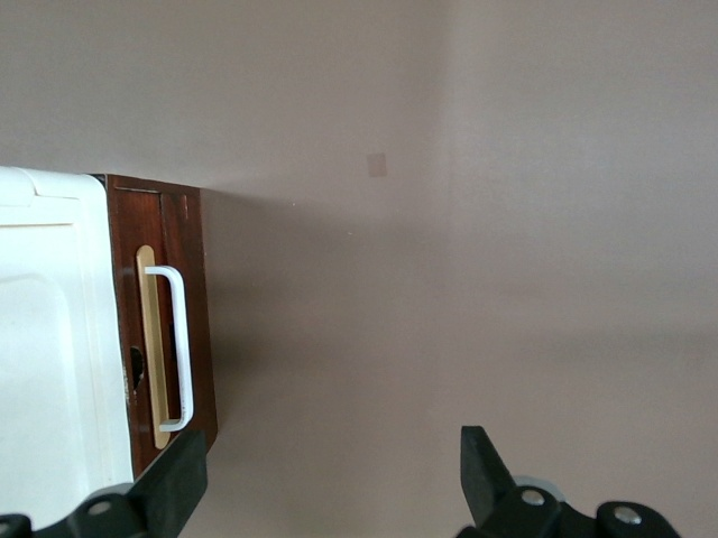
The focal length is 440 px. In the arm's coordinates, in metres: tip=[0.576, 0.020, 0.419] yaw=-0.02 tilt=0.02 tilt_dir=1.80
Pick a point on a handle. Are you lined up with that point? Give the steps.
Handle: at (171, 274)
Spot straight below the gripper: (353, 268)
Gap right in the picture ≈ -0.173 m
Gap up in the picture ≈ 0.019 m
Picture right, in the arm's axes = (cos(yaw), sin(yaw)) = (cos(-0.02), sin(-0.02)) = (1.000, -0.020)
Picture up, in the arm's axes = (-sin(yaw), cos(yaw)) = (0.020, 1.000)
Move = gap right × picture right + gap up × picture up = -0.173 × (1.000, -0.020) + 0.019 × (0.020, 1.000) = (-0.173, 0.022) m
New position = tip + move = (0.576, 0.020) + (-0.173, 0.022) = (0.403, 0.042) m
Length of the move = √((-0.173)² + 0.022²) = 0.174 m
Lined up (within 0.02 m)? 0.174 ≥ 0.02, so no
